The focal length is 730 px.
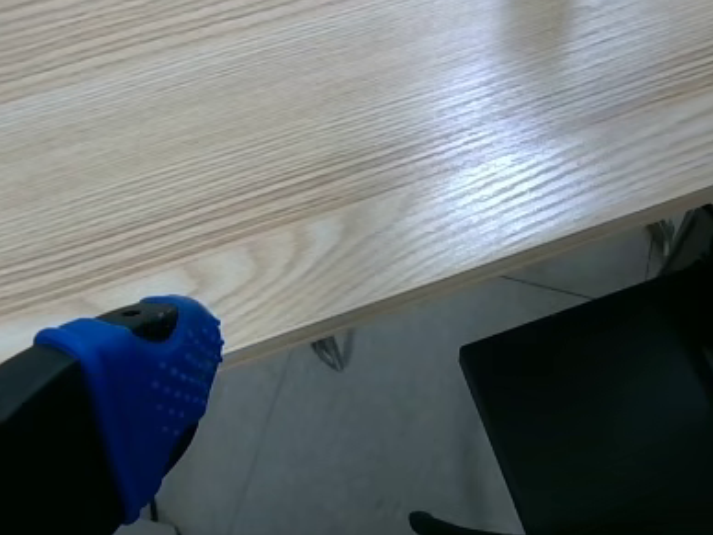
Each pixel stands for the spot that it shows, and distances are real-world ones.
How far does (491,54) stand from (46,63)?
0.541 ft

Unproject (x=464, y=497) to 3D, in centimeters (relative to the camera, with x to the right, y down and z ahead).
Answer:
(13.3, 28.6, 88.0)

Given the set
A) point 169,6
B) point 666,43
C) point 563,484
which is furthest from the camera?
point 563,484

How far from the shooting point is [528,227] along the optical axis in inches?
9.44

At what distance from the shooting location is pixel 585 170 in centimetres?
24.6

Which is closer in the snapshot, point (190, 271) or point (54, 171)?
point (190, 271)

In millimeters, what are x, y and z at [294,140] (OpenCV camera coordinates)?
(-21, -45, 261)

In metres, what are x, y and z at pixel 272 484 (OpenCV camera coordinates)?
(-0.104, 0.272, 0.912)

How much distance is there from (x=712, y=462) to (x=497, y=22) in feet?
0.97

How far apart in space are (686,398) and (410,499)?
52.4 cm

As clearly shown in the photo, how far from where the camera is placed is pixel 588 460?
1.386 ft

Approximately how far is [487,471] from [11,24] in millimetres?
750

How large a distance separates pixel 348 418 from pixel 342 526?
0.13 metres

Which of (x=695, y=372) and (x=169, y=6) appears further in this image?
(x=695, y=372)

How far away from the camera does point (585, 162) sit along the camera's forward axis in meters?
0.25

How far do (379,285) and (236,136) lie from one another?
7.7 centimetres

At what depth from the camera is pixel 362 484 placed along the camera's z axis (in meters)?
0.90

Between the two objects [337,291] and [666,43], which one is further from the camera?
[666,43]

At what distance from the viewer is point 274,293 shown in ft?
0.78

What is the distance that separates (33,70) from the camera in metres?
0.28

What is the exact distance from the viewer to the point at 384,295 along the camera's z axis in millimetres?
235

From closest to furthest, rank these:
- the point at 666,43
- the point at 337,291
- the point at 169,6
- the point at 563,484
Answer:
the point at 337,291
the point at 666,43
the point at 169,6
the point at 563,484

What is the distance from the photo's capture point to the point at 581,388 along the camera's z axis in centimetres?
43.8
